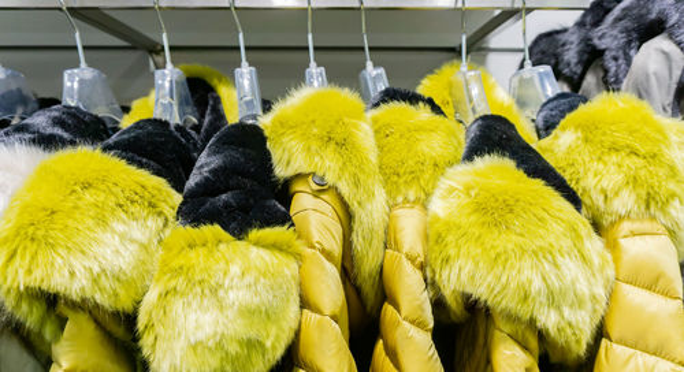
How far is the fur trim at (341, 164) from me, looking through this camera, in inches? -> 21 inches.
